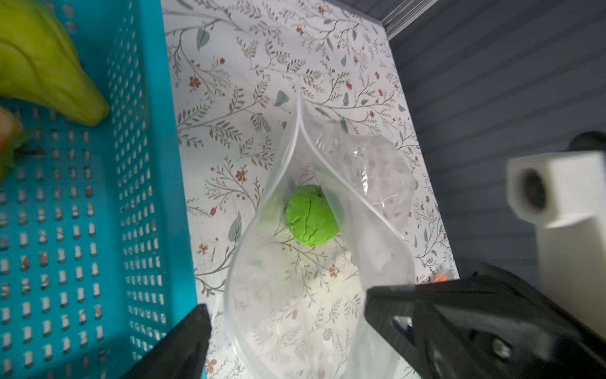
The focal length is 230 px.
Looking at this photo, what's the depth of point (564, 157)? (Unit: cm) Approx. 9.8 centimeters
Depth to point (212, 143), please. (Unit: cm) Approx. 27.3 centimeters
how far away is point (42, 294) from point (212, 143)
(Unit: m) Approx. 0.174 meters
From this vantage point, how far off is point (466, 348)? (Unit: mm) Approx. 68 millimeters
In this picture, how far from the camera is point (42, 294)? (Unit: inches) Approx. 7.0 inches
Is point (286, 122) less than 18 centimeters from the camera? No
